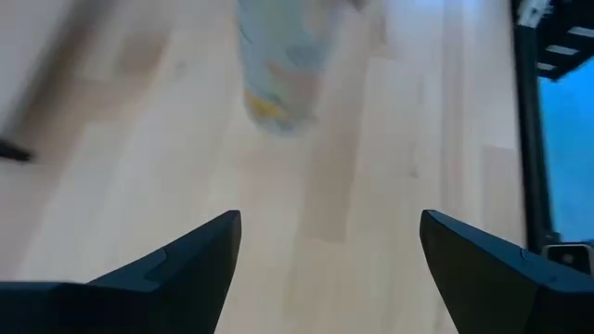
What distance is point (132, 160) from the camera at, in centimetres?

I'd estimate 29.7cm.

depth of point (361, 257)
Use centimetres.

Roughly 28.5cm from the viewpoint.

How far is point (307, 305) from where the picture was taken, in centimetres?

26.8cm, roughly.

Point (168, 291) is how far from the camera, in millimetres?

I'd say 61mm.

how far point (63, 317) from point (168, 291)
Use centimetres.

approx 2.4cm

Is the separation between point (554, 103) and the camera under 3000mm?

yes

